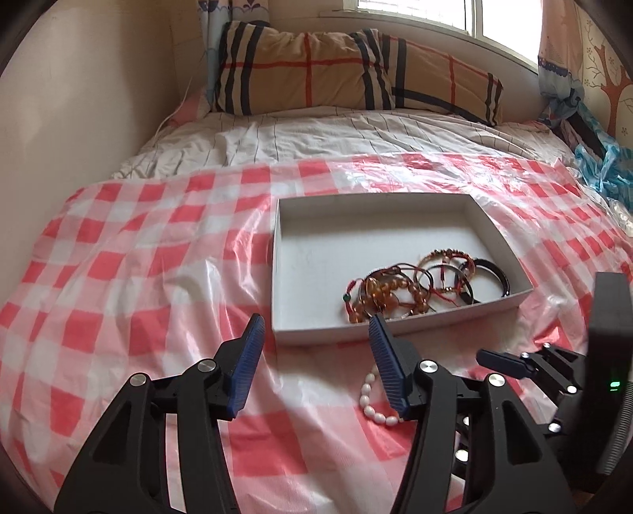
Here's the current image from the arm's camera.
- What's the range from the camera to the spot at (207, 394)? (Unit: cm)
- 6.5 cm
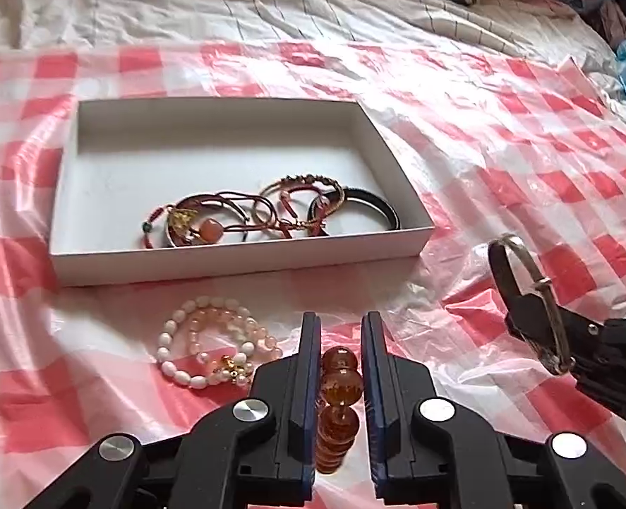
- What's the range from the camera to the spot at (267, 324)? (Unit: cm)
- 28.7 cm
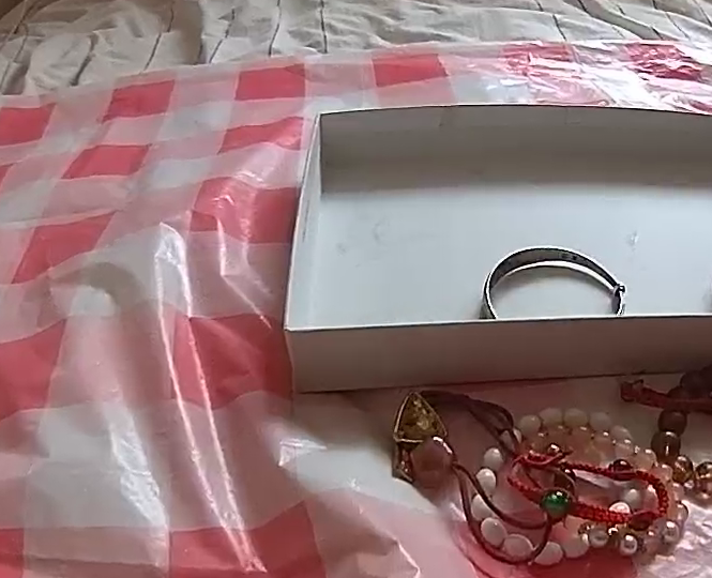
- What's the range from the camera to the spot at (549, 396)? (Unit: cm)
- 25.0 cm
